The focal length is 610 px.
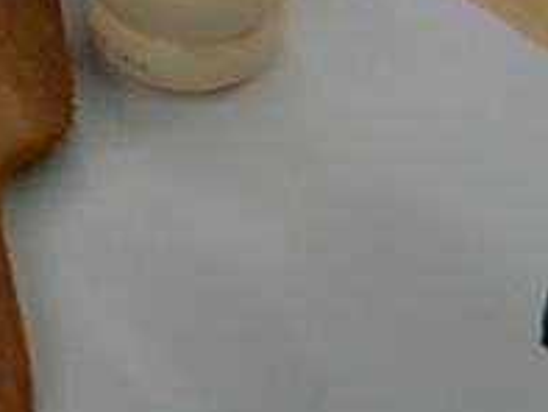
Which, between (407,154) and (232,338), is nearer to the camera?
(232,338)

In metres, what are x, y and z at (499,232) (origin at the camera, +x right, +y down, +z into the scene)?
(0.102, 0.012, 0.290)

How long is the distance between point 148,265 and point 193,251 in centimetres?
2.0

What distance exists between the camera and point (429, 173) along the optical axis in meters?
0.302

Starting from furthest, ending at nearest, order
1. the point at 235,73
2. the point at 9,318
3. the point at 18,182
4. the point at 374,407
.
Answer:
the point at 235,73
the point at 18,182
the point at 374,407
the point at 9,318

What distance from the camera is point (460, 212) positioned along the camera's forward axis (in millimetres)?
292

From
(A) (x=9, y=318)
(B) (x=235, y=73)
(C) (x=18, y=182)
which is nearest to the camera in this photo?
(A) (x=9, y=318)

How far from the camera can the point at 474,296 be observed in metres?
0.268

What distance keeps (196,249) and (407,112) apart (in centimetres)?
13.7

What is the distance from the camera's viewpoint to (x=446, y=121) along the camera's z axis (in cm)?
32.3

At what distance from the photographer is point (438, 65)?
34.6 cm

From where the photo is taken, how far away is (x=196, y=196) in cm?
27.0

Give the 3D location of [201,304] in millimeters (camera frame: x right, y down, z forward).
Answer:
(-30, 40, 242)

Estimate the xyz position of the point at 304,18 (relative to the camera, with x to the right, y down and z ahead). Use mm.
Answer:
(16, -105, 349)

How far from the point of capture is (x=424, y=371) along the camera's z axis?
0.244m

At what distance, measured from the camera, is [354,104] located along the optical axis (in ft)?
1.045

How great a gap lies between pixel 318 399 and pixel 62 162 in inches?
5.92

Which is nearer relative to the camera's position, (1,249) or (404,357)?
(1,249)

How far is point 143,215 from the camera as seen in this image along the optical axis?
10.20 inches

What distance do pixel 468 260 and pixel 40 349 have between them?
18.5cm

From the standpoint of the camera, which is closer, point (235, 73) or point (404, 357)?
point (404, 357)

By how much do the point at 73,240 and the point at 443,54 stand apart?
0.229 meters

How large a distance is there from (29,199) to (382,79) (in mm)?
192
